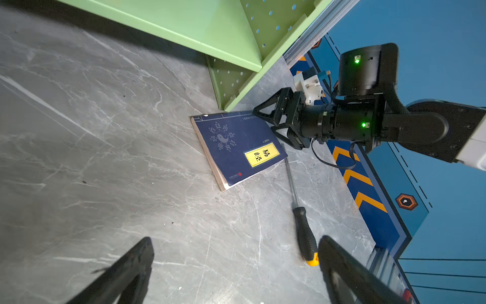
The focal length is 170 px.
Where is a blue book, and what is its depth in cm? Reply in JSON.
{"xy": [242, 147], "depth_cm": 33.4}
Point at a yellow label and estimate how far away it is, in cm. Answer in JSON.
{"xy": [264, 153], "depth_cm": 36.3}
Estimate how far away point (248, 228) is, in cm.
28.4
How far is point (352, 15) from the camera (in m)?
0.562
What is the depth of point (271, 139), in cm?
39.1
